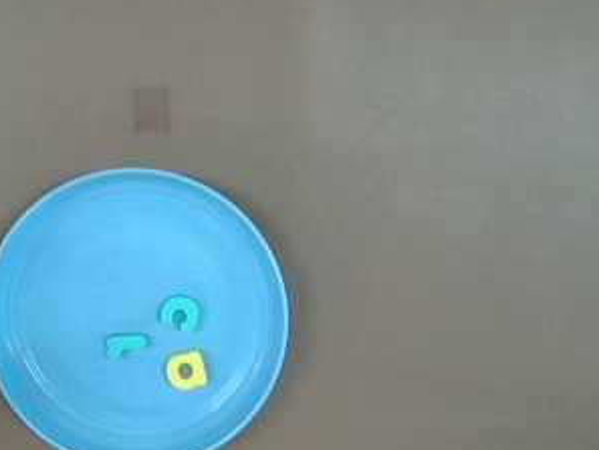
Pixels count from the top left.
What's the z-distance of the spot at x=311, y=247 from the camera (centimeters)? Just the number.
52.4
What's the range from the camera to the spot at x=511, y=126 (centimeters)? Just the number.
53.3
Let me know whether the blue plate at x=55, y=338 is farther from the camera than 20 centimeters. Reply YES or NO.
YES
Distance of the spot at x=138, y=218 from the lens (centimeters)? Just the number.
50.2
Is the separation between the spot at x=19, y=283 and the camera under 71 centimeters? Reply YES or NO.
YES
